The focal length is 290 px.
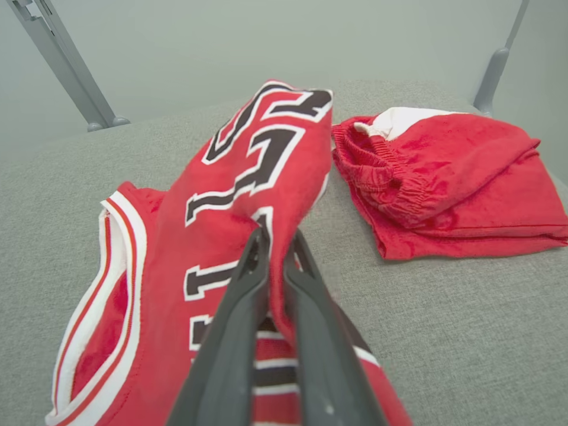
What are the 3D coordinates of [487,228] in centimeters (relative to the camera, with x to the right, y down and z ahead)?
(15.0, 1.2, 22.1)

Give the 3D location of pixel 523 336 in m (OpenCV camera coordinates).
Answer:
(0.154, 0.080, 0.192)

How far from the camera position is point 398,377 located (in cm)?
18.1

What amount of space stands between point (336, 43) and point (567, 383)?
682mm

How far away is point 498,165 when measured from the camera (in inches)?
9.00

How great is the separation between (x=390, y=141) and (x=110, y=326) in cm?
27.5

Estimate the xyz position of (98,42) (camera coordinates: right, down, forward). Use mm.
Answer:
(-385, -356, 569)

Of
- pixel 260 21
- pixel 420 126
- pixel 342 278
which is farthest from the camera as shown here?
pixel 260 21

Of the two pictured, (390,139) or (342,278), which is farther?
(390,139)

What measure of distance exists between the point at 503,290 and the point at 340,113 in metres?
0.254

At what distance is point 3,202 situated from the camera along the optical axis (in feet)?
1.017

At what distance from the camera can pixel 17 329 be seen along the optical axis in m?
0.209

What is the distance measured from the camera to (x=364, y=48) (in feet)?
2.208

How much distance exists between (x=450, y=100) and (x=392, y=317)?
1.062 ft

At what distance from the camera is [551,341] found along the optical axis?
0.189m

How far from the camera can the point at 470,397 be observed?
0.569ft

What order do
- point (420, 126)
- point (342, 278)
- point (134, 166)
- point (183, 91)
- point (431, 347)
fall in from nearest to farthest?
point (431, 347) → point (342, 278) → point (420, 126) → point (134, 166) → point (183, 91)

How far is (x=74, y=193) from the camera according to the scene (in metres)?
0.306

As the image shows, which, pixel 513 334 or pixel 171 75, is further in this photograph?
pixel 171 75

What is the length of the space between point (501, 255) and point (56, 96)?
2.812 ft

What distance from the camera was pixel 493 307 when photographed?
20.5cm

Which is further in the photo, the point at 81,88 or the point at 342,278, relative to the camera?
the point at 81,88

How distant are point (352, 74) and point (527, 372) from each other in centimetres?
68.7
